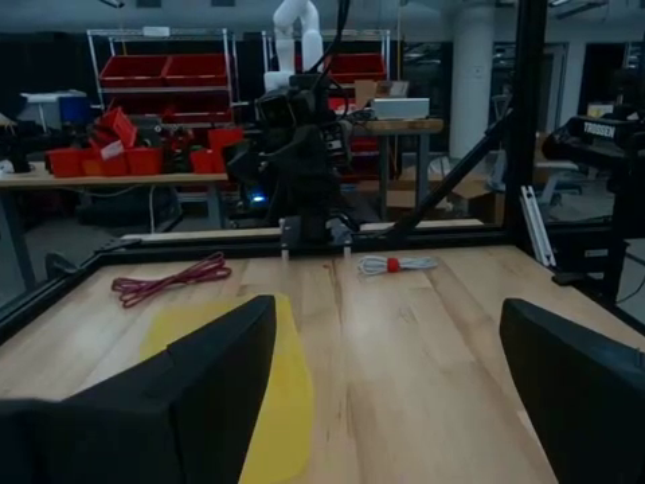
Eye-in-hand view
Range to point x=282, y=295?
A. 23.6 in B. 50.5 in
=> A. 23.6 in
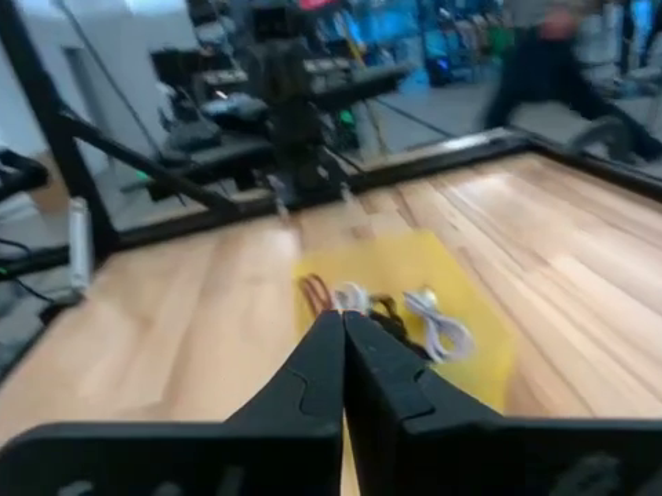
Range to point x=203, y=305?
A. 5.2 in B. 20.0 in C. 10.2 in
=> B. 20.0 in
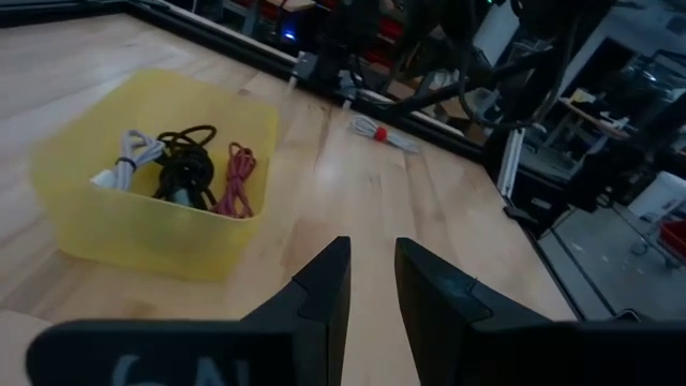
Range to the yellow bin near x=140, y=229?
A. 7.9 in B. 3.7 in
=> A. 7.9 in
